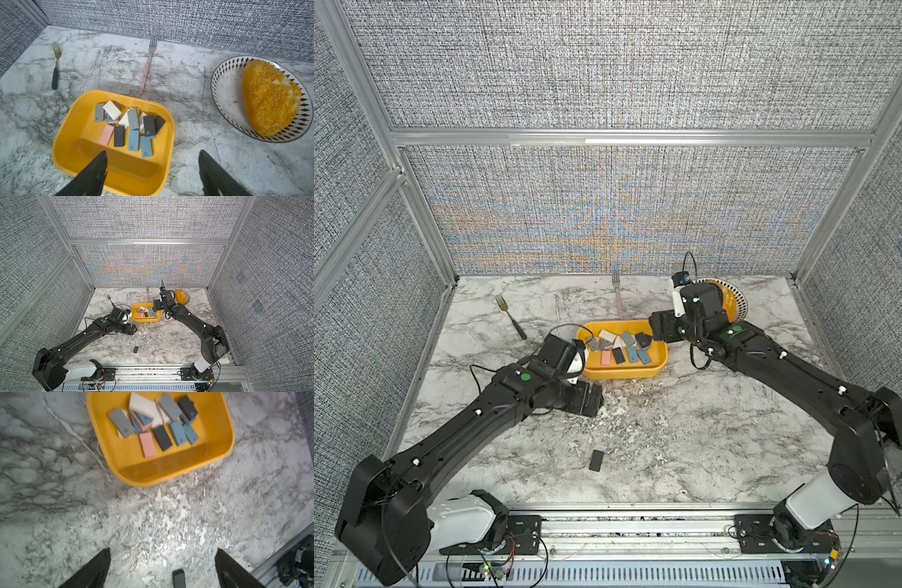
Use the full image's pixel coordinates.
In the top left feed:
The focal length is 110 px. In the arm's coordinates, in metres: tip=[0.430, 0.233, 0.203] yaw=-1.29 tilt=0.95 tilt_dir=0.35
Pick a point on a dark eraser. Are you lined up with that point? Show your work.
Dark eraser: pixel (149, 126)
Spot straight below the gripper: (161, 157)
Offset right in the image ≈ -0.025 m
Offset up in the image ≈ 0.060 m
Image right, in the arm's axes = (cos(yaw), sin(yaw)) = (cos(-1.29), sin(-1.29)) = (0.277, -0.961)
Image up, in the arm's axes = (-sin(yaw), cos(yaw)) = (0.961, 0.277)
Move = offset right * image right + offset up * image up = -0.025 * (0.277, -0.961) + 0.060 * (0.961, 0.277) = (0.051, 0.041) m
Goal = tip + move = (0.430, 0.233) + (0.051, 0.041) = (0.481, 0.274) m
Length of the move = sqrt(0.051^2 + 0.041^2) = 0.065 m
Lined up (within 0.02 m)? 0.065 >= 0.02, so no
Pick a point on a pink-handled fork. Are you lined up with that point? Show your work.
Pink-handled fork: pixel (146, 73)
Spot straight below the gripper: (161, 157)
Offset right in the image ≈ -0.041 m
Offset up in the image ≈ 0.224 m
Image right, in the arm's axes = (cos(yaw), sin(yaw)) = (cos(-1.29), sin(-1.29)) = (0.277, -0.961)
Image up, in the arm's axes = (-sin(yaw), cos(yaw)) = (0.961, 0.277)
Move = offset right * image right + offset up * image up = -0.041 * (0.277, -0.961) + 0.224 * (0.961, 0.277) = (0.204, 0.101) m
Goal = tip + move = (0.430, 0.233) + (0.204, 0.101) = (0.634, 0.334) m
Length of the move = sqrt(0.204^2 + 0.101^2) = 0.228 m
Lined up (within 0.02 m)? 0.228 >= 0.02, so no
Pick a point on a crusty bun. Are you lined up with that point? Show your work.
Crusty bun: pixel (270, 98)
Spot straight below the gripper: (161, 157)
Offset right in the image ≈ 0.222 m
Offset up in the image ≈ 0.097 m
Image right, in the arm's axes = (cos(yaw), sin(yaw)) = (cos(-1.29), sin(-1.29)) = (0.277, -0.961)
Image up, in the arm's axes = (-sin(yaw), cos(yaw)) = (0.961, 0.277)
Move = offset right * image right + offset up * image up = 0.222 * (0.277, -0.961) + 0.097 * (0.961, 0.277) = (0.155, -0.186) m
Goal = tip + move = (0.430, 0.233) + (0.155, -0.186) = (0.585, 0.047) m
Length of the move = sqrt(0.155^2 + (-0.186)^2) = 0.242 m
Lined up (within 0.02 m)? 0.242 >= 0.02, so no
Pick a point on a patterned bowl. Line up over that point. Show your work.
Patterned bowl: pixel (226, 94)
Spot straight below the gripper: (161, 157)
Offset right in the image ≈ 0.180 m
Offset up in the image ≈ 0.142 m
Image right, in the arm's axes = (cos(yaw), sin(yaw)) = (cos(-1.29), sin(-1.29)) = (0.277, -0.961)
Image up, in the arm's axes = (-sin(yaw), cos(yaw)) = (0.961, 0.277)
Move = offset right * image right + offset up * image up = 0.180 * (0.277, -0.961) + 0.142 * (0.961, 0.277) = (0.186, -0.134) m
Goal = tip + move = (0.430, 0.233) + (0.186, -0.134) = (0.616, 0.099) m
Length of the move = sqrt(0.186^2 + (-0.134)^2) = 0.229 m
Lined up before the move (within 0.02 m)? 0.229 >= 0.02, so no
